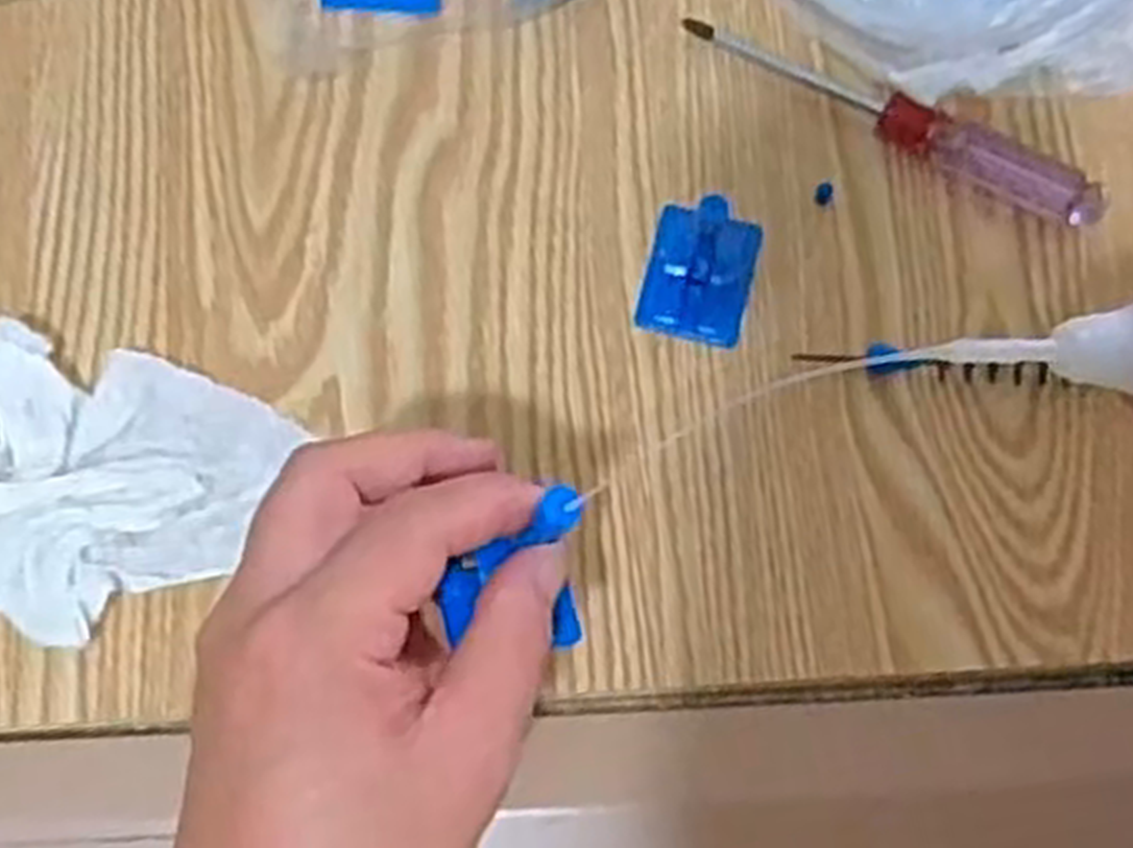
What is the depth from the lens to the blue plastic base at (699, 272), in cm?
44.0
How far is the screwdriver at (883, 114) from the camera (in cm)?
45.1
